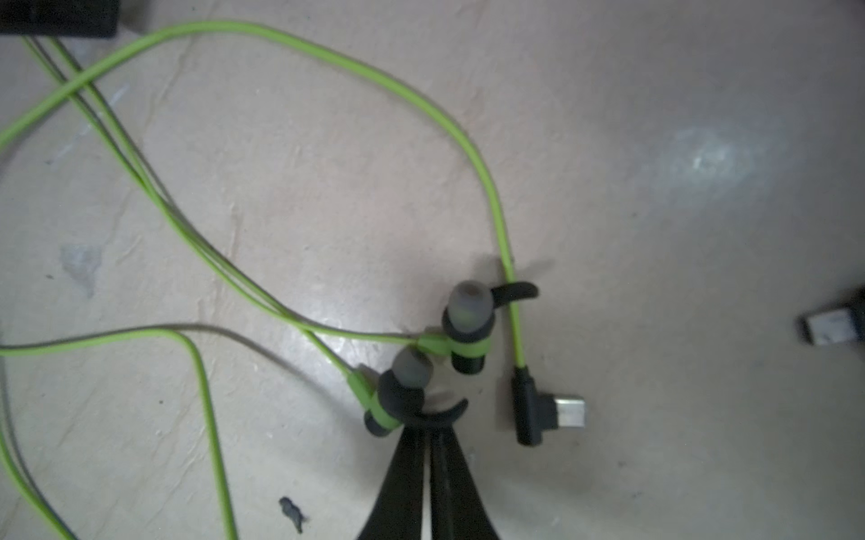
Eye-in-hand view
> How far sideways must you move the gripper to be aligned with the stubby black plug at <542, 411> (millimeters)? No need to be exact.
right 33
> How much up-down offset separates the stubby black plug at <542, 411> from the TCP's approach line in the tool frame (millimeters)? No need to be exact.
up 12
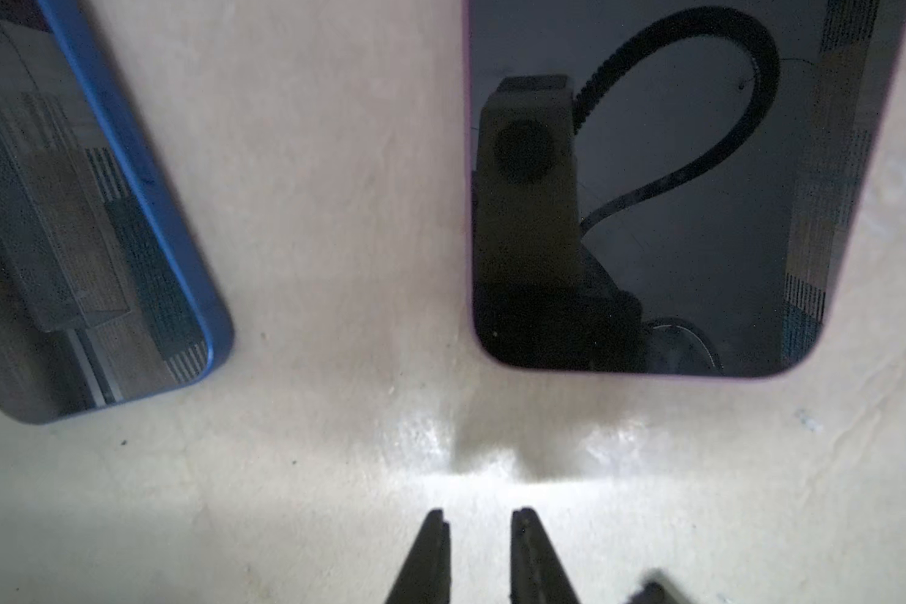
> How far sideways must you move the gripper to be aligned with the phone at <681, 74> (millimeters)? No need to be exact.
right 37
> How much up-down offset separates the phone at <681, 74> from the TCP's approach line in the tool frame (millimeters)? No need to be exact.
up 89
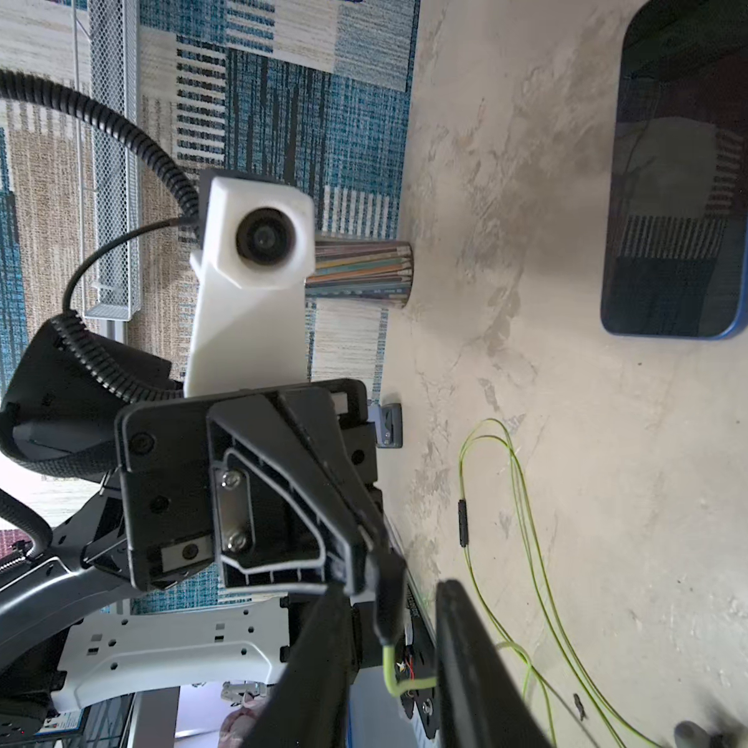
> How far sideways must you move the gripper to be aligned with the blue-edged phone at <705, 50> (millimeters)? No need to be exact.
right 131
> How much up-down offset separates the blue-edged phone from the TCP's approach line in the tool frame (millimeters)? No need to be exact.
up 122
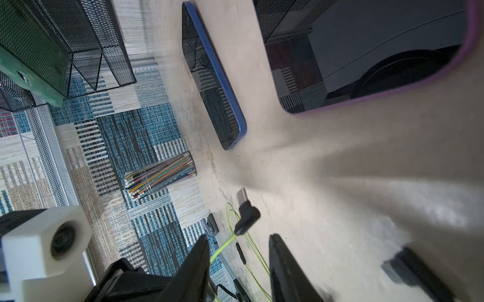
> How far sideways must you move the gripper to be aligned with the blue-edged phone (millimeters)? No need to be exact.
left 27
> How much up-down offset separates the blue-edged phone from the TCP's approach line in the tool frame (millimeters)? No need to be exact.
up 58
